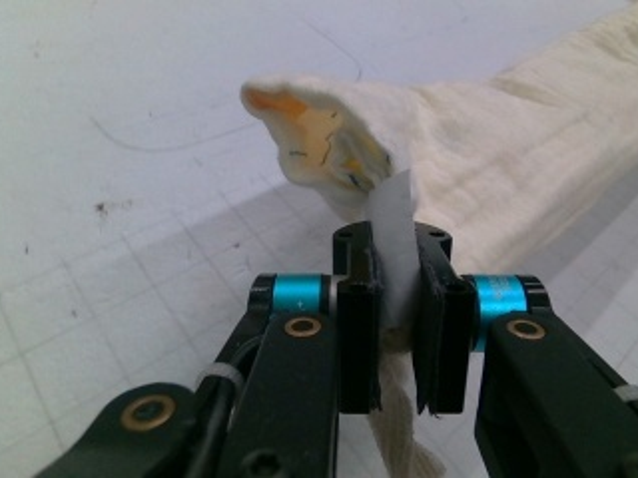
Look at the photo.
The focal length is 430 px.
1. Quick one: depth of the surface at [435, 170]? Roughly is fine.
16 cm
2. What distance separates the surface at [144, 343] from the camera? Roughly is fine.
14 cm
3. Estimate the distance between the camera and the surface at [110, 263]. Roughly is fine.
15 cm
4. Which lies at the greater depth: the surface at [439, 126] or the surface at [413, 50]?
The surface at [413, 50]
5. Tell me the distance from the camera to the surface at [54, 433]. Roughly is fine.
12 cm
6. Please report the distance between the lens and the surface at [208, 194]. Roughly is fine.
18 cm
